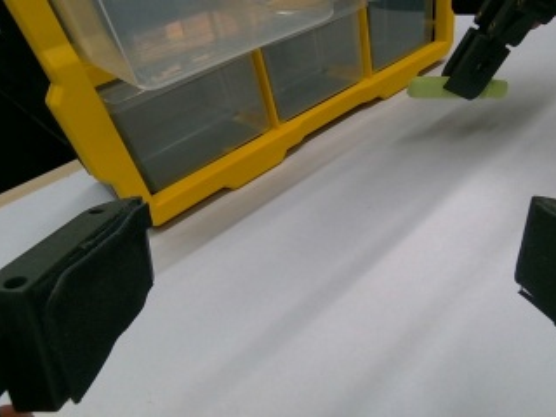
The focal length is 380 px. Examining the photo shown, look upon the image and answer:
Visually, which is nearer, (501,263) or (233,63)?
(501,263)

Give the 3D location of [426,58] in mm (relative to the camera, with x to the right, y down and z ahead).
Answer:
(164, -166, 402)

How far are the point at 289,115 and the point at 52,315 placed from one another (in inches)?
11.47

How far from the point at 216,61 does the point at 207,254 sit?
122 millimetres

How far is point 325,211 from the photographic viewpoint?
0.263m

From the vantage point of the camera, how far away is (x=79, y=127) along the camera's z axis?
23.3cm

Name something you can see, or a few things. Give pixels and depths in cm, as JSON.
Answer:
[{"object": "pulled-out drawer", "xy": [186, 35], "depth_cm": 18.8}]

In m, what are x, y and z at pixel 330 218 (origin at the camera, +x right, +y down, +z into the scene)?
(0.037, 0.007, 0.256)

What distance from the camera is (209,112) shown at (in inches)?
11.37

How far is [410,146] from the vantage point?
0.304 meters

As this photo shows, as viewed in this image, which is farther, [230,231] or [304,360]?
[230,231]

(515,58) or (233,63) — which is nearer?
(233,63)

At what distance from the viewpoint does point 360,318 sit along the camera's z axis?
0.188 meters

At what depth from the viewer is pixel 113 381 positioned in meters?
0.194

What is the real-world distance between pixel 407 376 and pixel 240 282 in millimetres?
108

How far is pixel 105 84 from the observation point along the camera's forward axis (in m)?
0.242

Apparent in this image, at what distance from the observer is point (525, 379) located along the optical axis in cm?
14.6

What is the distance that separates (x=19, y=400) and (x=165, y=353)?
139mm
